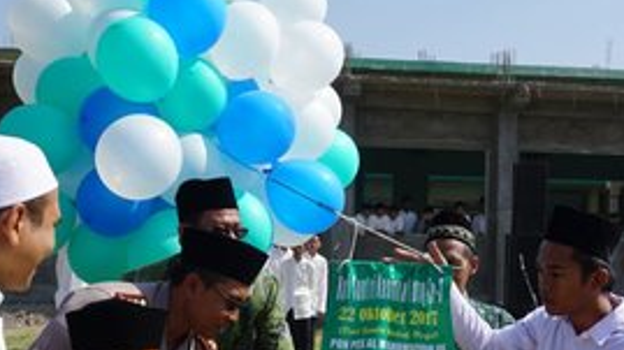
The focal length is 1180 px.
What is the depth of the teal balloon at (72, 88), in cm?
518.0
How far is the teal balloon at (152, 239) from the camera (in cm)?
477.7
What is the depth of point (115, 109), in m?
5.039
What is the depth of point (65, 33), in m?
5.348
